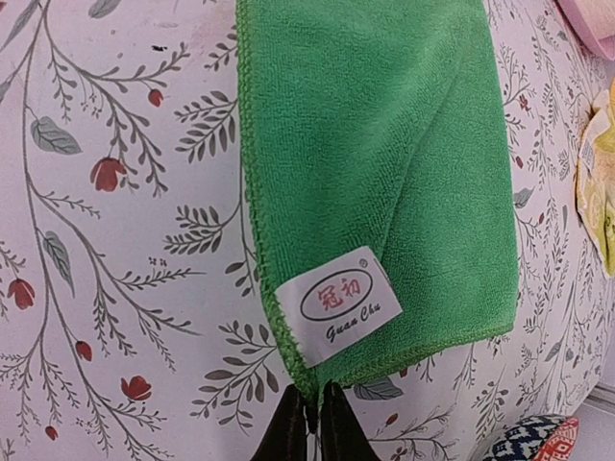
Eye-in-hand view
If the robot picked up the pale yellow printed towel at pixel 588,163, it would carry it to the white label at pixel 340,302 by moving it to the left in the frame.
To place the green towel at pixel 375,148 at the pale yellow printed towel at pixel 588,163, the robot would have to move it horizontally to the right in the image.
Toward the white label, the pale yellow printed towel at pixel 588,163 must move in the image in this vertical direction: down.
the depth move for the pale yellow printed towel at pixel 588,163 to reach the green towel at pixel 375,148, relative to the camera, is closer
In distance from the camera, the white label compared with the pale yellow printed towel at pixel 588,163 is closer.
